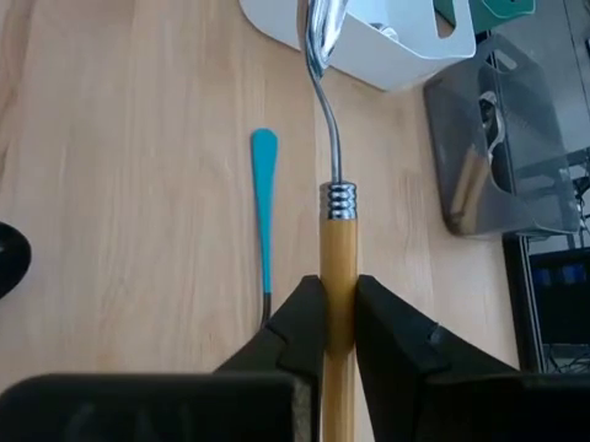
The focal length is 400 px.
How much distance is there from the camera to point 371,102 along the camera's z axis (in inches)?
14.38

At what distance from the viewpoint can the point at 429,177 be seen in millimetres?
403

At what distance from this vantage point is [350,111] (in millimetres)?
342

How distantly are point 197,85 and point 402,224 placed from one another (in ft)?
0.690

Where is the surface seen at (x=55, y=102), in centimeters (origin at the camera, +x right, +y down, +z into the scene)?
(-11.7, -5.8, 19.4)

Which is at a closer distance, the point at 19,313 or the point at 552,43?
the point at 19,313

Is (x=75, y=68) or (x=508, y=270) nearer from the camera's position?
(x=75, y=68)

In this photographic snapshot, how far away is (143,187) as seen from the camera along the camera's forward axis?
213 mm

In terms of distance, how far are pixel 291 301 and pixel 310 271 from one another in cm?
18.9

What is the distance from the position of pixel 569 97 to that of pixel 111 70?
437.8cm

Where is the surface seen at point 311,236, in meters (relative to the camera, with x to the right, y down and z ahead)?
(0.012, 0.011, 0.282)

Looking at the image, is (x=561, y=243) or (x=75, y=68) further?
(x=561, y=243)

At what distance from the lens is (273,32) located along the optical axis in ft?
0.952

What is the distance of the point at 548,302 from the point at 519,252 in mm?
2120

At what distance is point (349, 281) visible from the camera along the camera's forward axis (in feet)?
0.313

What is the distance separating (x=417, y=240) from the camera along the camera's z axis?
1.198 feet

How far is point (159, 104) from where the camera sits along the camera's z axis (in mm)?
229

